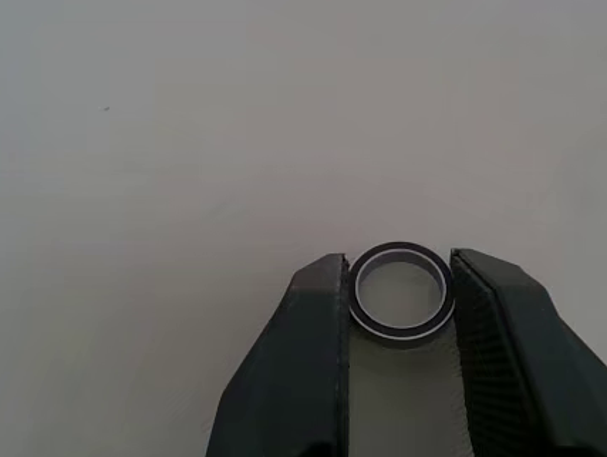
Query: farther from camera: point [417, 248] or point [520, 325]?
[1] point [417, 248] [2] point [520, 325]
Result: 1
Query: What's the distance to point [526, 387] from the camera position?
[1] 221 millimeters [2] 420 millimeters [3] 116 millimeters [4] 61 millimeters
Result: 4
Query: distance camera point [309, 316]
[1] 19 millimeters [2] 74 millimeters [3] 38 millimeters
Result: 2
Query: How far is point [320, 380] away from point [417, 248]?
[1] 43 millimeters [2] 29 millimeters
Result: 1
Query: Say how far point [393, 440] is from point [309, 316]. (in mm)
Result: 27 millimeters
Query: I want to know how far point [393, 440] is from the camera.
[1] 85 millimeters [2] 181 millimeters [3] 384 millimeters
Result: 1
